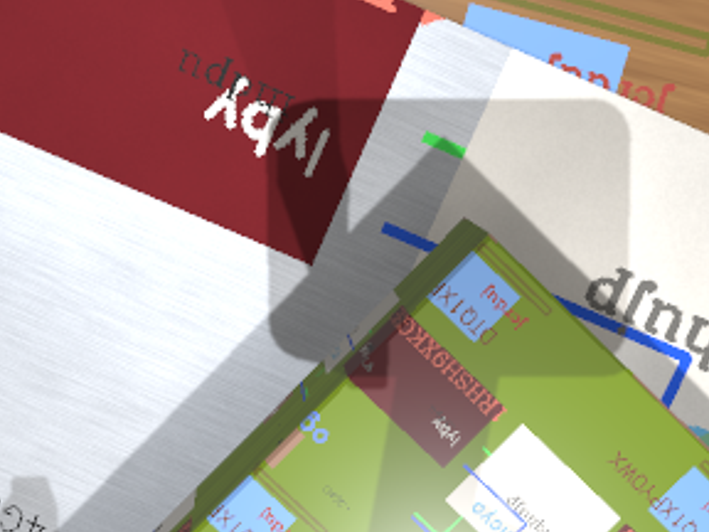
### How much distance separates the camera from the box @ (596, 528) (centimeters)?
23.1 cm.

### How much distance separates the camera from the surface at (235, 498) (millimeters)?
224 mm.

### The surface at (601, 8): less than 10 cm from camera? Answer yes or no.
No.

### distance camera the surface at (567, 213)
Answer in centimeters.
25.0 cm.

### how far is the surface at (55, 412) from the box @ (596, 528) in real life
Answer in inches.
4.5 in.

